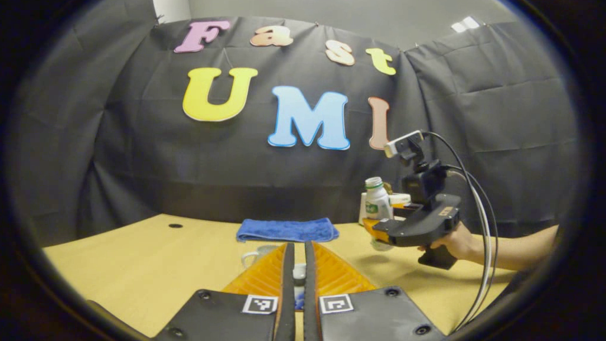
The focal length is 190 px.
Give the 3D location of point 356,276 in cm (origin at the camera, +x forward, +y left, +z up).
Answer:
(8.9, -3.1, -6.8)

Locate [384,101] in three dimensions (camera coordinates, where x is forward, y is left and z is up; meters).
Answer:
(0.918, -0.458, 0.431)

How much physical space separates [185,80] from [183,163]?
0.49m

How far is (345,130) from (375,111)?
0.768ft

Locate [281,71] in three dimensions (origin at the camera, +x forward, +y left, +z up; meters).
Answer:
(0.830, 0.105, 0.566)

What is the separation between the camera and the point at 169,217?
2.182ft

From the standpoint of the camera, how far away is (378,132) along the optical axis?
89.3 centimetres

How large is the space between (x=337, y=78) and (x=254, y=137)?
0.56 meters

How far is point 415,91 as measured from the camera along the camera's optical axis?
3.059 feet

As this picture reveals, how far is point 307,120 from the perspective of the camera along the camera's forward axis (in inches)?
32.32

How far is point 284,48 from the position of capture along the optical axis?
0.85 metres

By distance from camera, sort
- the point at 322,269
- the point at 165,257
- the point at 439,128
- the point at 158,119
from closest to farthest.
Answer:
the point at 322,269
the point at 165,257
the point at 158,119
the point at 439,128

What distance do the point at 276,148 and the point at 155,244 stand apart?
0.63 meters

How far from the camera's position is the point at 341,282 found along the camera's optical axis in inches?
3.30

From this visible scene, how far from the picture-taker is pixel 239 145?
2.490ft

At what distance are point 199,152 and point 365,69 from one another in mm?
1028

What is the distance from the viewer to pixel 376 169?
874mm

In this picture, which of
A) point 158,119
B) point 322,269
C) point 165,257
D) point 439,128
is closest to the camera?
point 322,269

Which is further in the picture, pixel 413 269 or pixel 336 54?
pixel 336 54

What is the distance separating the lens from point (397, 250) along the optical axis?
1.541ft

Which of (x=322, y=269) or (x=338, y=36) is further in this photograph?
(x=338, y=36)

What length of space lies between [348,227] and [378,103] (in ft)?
2.41

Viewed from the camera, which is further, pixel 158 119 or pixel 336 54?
pixel 336 54
